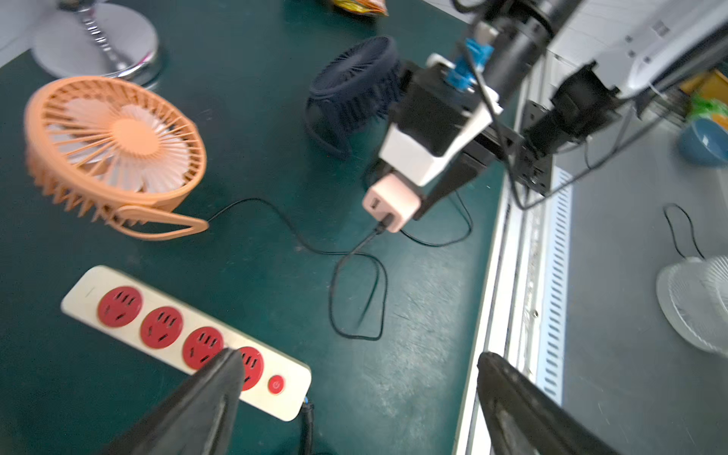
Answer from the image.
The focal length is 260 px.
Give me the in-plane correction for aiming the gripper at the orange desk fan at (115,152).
left by 0.216m; up by 0.037m
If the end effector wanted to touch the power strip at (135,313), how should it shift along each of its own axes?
left by 0.216m; down by 0.097m; forward by 0.118m
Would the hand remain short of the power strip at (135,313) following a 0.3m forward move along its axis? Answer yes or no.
no
